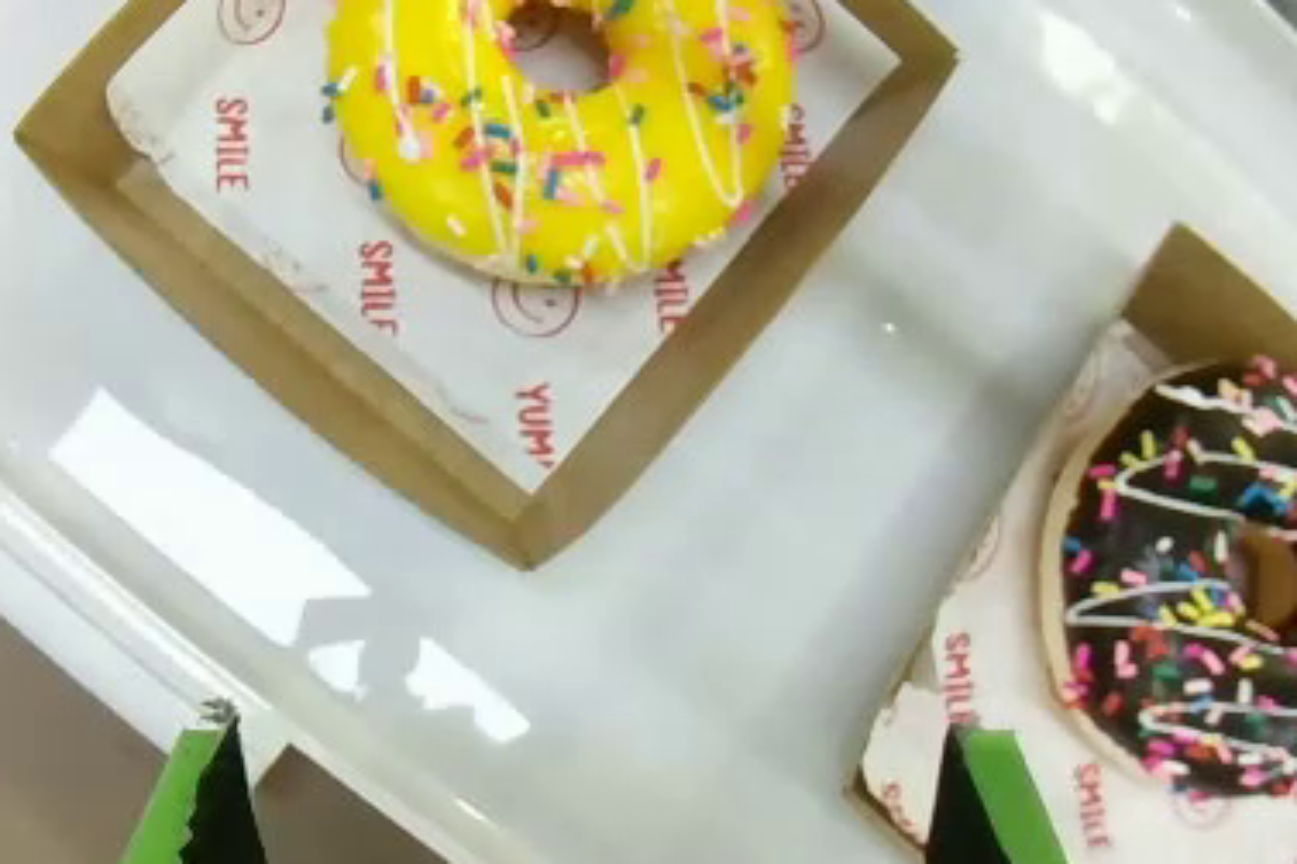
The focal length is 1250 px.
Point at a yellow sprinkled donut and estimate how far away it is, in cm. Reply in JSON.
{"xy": [541, 187], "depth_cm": 22.6}
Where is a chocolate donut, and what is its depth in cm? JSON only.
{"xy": [1229, 559], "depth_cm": 22.6}
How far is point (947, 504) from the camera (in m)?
0.257
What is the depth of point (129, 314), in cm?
24.2
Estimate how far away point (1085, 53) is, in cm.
28.2
